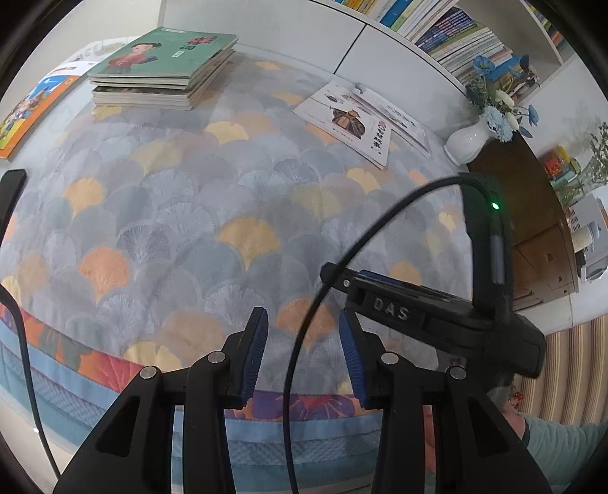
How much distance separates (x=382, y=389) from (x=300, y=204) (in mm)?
211

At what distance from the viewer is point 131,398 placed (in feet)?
0.160

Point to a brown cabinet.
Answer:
[532, 227]

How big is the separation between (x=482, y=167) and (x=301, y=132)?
0.629 metres

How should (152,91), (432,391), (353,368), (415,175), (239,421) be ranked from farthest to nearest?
(415,175) → (152,91) → (239,421) → (353,368) → (432,391)

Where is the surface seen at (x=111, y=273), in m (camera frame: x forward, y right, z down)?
(0.151, -0.164, 0.017)

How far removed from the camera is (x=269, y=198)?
0.780ft

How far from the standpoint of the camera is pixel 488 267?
0.299ft

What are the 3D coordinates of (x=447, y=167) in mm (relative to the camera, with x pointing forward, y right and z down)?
(474, 363, -215)

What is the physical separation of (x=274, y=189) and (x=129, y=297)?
0.180m

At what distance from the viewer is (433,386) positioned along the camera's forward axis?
6.3 cm

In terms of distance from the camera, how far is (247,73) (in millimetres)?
323

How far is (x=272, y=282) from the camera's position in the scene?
0.207 meters

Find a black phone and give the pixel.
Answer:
(9, 193)

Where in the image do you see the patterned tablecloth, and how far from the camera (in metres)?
[189, 212], 0.199 metres

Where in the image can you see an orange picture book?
(27, 113)

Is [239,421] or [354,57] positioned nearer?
[239,421]

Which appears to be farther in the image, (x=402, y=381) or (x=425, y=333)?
(x=425, y=333)

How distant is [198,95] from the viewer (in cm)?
25.0

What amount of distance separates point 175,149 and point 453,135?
0.669m

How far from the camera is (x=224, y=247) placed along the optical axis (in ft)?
0.661
